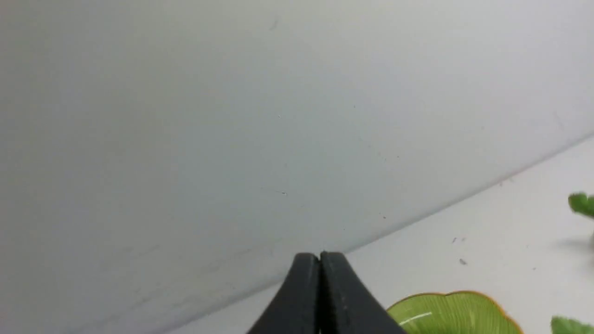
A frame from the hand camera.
Q1. between pixel <6, 77> and pixel <399, 136> which is further from camera
Return JSON.
A1. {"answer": "pixel <399, 136>"}

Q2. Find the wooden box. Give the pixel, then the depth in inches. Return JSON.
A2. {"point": null, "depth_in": null}

Q3. Find the back wall. Give the pixel, then the depth in inches. Return JSON.
A3. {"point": [231, 116], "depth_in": 24}

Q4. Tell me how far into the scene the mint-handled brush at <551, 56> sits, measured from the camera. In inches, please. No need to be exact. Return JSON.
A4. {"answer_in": null}

Q5. camera to pixel <156, 265> distance pls
In inches, please. No need to be exact. Return JSON.
A5. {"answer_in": 27}

